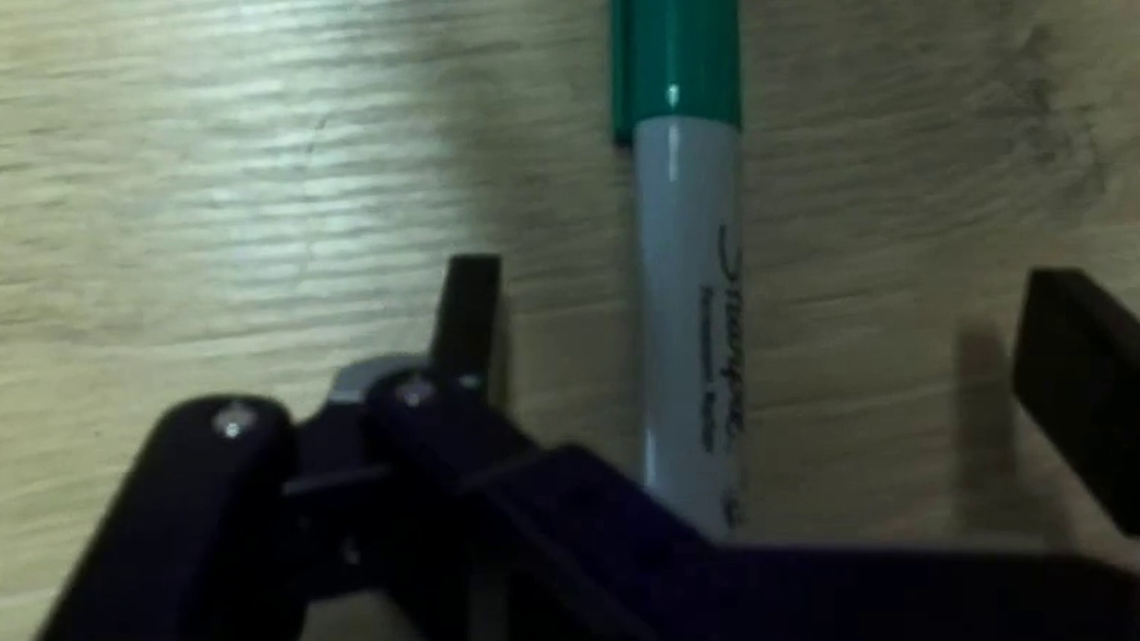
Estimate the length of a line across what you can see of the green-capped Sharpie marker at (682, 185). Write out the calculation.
Physical size: about 1.7 cm
Endpoints: (637, 186), (741, 184)
Size in the image = sqrt((741 - 637)^2 + (186 - 184)^2) = 104 px
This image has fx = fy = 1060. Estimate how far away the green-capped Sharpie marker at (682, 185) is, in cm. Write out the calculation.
Depth = focal length * physical size / size in the image = 1060 * 1.7 / 104 = 17.3 cm
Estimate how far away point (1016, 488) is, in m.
0.18
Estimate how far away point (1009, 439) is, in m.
0.18
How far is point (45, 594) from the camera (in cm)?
16.5
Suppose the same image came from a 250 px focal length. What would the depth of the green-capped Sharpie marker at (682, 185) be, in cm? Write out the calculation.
Depth = focal length * physical size / size in the image = 250 * 1.7 / 104 = 4.1 cm
